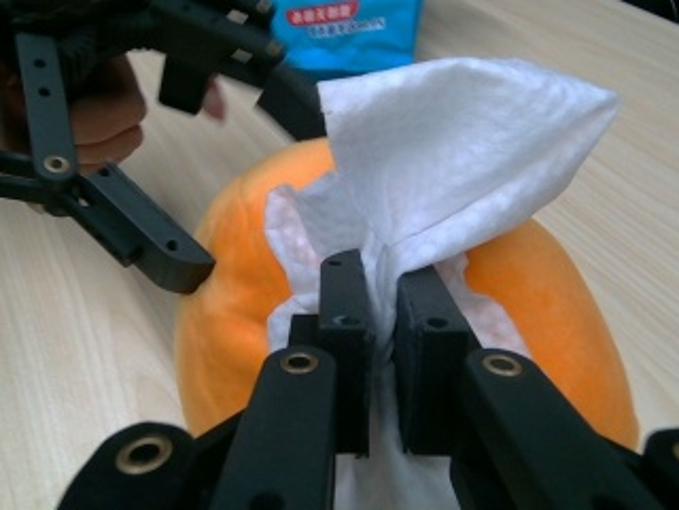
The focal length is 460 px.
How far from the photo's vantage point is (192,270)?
0.114 metres

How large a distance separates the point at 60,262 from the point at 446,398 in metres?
0.229

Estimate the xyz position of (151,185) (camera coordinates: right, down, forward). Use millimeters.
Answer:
(-113, -41, 274)

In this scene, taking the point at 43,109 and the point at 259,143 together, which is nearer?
the point at 43,109

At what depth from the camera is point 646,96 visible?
354 mm

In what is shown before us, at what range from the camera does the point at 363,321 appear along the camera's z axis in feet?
0.242

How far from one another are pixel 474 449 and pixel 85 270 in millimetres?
223

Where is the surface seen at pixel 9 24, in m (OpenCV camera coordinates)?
(-0.101, -0.070, 0.137)

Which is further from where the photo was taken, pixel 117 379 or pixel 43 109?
pixel 117 379

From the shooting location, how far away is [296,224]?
107mm

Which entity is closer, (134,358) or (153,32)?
(153,32)

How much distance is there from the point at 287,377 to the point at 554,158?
0.224ft

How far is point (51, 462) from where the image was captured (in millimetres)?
174

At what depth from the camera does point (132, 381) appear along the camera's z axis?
0.197 m

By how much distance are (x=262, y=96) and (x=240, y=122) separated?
0.465 feet

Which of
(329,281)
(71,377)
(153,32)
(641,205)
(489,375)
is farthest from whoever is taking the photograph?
(641,205)

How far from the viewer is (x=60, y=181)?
12.1 cm

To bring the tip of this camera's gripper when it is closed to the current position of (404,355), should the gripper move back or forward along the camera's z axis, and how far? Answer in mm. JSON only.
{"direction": "back", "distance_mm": 32}

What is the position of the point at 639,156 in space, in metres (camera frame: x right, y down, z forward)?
(0.198, -0.065, 0.308)

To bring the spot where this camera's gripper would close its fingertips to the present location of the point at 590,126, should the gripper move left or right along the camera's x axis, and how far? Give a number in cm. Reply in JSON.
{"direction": "right", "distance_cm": 4.5}

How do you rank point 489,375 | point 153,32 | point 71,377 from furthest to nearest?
1. point 71,377
2. point 153,32
3. point 489,375

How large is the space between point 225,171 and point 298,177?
0.178 meters

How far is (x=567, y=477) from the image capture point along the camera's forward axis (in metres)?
0.048

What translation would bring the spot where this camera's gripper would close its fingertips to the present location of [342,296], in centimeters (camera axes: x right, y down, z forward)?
(-0.5, 0.1, -3.0)

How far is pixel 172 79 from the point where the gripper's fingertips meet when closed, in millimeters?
128

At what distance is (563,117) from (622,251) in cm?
19.9

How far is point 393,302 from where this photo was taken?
91 mm
